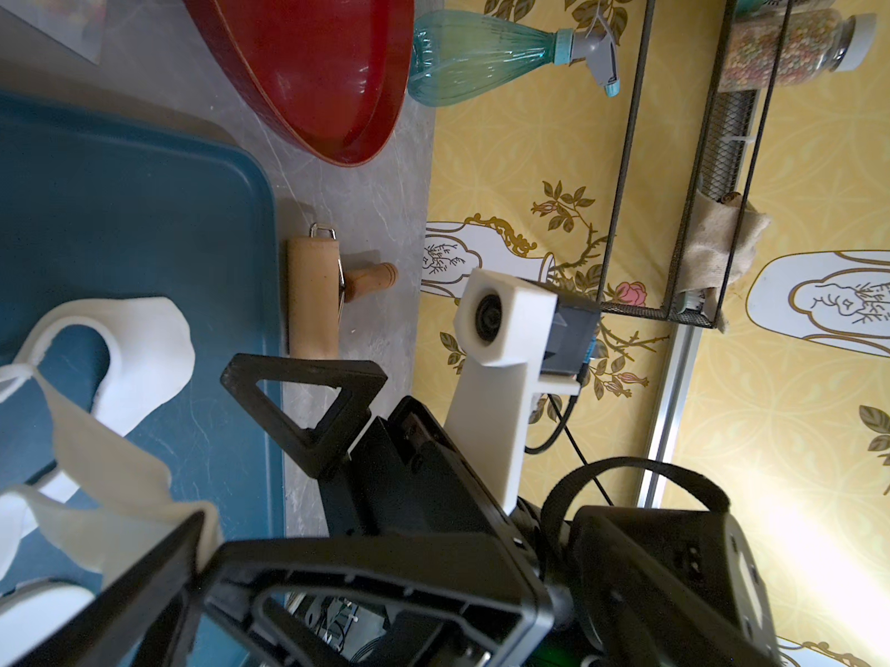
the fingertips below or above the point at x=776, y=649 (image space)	above
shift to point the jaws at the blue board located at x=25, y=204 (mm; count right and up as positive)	[-140, +62]
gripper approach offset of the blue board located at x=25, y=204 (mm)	84
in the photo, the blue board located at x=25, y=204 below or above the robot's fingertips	above
